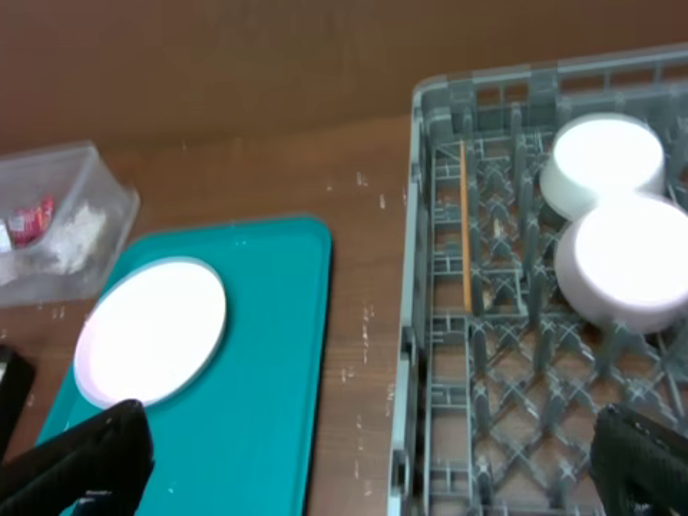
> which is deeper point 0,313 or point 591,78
point 0,313
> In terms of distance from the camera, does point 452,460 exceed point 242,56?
no
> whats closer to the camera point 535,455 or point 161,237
point 535,455
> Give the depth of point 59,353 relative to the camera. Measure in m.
0.593
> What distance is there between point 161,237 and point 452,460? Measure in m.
0.471
